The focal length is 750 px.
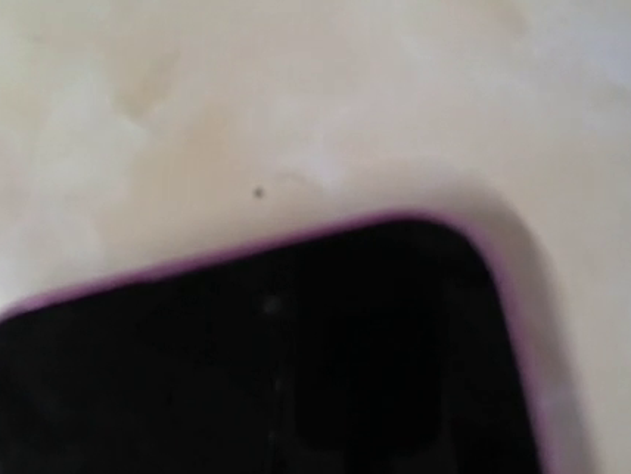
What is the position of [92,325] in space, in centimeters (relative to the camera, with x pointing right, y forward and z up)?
(-2.9, 9.6, -1.1)

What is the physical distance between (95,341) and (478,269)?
51 millimetres

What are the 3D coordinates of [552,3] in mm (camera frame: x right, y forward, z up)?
(34, 103, 34)

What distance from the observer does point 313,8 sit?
105 millimetres

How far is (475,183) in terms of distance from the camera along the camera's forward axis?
0.329ft

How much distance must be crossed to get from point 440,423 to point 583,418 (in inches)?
0.77

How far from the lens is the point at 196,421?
9.4 cm

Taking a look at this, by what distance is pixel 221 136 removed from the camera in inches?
4.06

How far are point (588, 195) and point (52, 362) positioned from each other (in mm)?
75

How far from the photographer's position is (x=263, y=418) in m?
0.09

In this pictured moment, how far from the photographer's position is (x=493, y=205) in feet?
0.33

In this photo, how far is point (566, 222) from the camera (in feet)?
0.32

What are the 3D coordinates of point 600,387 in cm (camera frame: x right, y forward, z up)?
(3.8, 9.6, -2.0)

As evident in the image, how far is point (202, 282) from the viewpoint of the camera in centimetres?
9.7

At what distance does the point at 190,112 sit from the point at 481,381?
5.4 centimetres

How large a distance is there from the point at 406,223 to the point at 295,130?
20mm

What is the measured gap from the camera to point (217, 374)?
0.310 ft
